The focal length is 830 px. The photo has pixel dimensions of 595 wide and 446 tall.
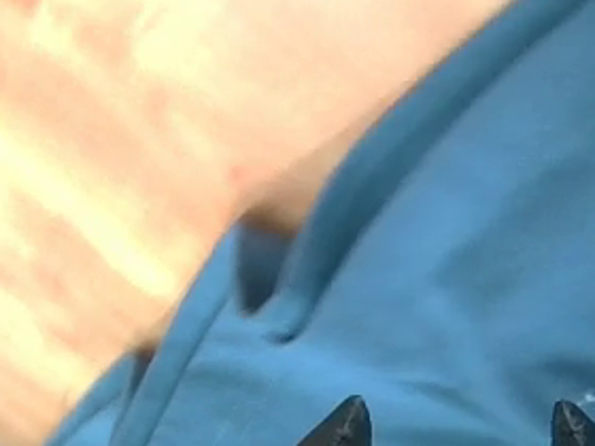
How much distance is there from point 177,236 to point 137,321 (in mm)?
36

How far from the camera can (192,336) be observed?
0.23 meters

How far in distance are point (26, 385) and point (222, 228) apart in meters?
0.10

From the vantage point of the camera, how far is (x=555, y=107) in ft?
0.51

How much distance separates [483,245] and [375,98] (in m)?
0.04

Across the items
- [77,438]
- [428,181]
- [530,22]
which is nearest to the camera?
[530,22]

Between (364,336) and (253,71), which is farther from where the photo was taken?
(364,336)

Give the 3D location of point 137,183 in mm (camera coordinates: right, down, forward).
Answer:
(-36, -9, 205)

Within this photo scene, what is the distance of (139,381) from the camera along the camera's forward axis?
0.808 ft

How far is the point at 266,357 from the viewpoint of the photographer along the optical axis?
219 mm

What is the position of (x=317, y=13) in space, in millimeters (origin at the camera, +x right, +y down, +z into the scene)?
(4, -40, 165)

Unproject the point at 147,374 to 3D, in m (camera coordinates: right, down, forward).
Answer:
(-0.041, 0.043, 0.241)

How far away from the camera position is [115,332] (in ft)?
0.79

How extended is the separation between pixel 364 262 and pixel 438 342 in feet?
0.10

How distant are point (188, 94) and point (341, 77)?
3.5 centimetres

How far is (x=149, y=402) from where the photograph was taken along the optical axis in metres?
0.25

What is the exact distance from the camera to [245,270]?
199 millimetres

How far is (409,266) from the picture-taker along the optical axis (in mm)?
186

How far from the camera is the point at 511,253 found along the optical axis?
17.7 cm

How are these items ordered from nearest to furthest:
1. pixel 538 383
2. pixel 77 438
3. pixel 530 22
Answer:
1. pixel 530 22
2. pixel 538 383
3. pixel 77 438

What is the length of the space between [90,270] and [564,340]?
0.12m

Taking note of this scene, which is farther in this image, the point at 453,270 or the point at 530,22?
the point at 453,270
